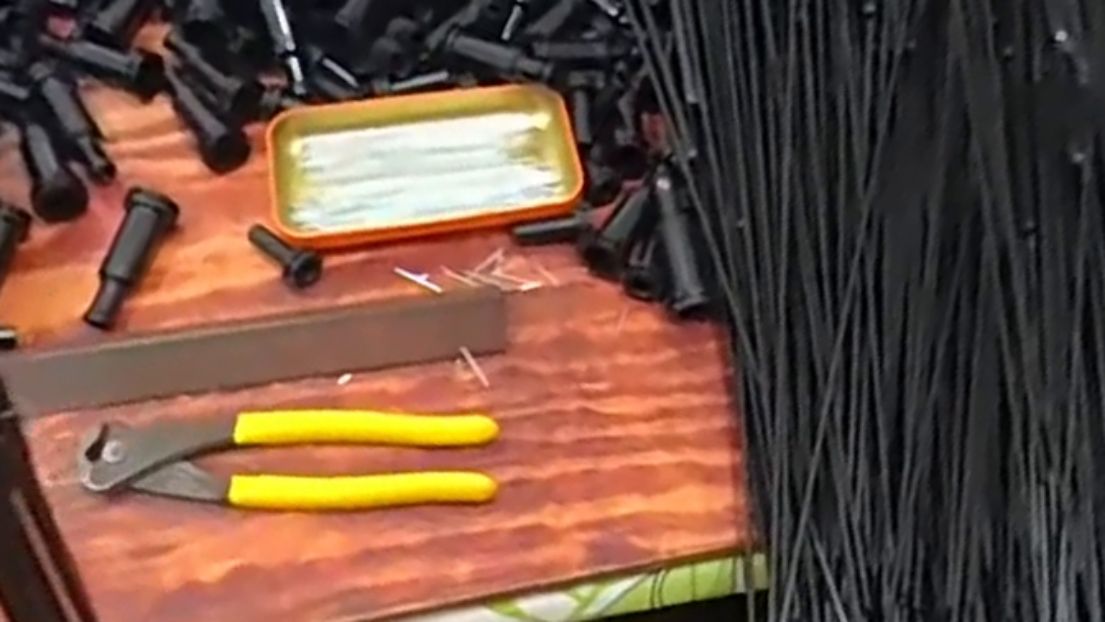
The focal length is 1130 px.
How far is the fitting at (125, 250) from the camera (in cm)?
50.6
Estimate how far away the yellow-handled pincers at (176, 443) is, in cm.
46.3
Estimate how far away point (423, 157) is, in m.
0.53
